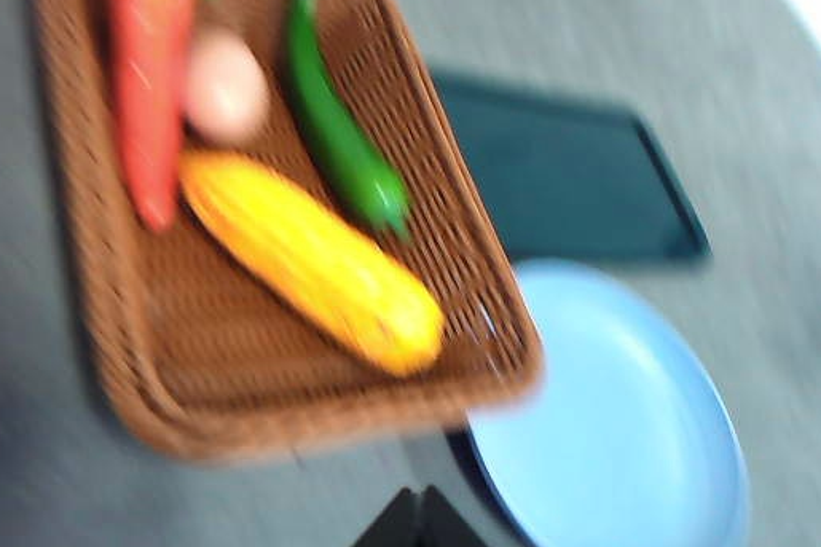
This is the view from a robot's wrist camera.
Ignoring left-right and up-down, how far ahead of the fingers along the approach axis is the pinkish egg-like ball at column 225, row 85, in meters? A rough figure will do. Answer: 0.27
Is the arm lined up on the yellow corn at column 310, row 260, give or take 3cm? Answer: no
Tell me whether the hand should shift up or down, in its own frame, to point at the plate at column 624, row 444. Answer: down
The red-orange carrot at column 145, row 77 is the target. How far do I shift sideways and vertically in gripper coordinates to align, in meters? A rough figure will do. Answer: left: 0.13, up: 0.06
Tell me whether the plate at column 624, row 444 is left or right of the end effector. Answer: right
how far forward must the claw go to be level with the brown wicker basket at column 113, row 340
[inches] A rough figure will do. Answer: 5
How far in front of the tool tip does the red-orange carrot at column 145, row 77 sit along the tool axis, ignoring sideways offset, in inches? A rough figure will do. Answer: 10
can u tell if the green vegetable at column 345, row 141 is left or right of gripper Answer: left
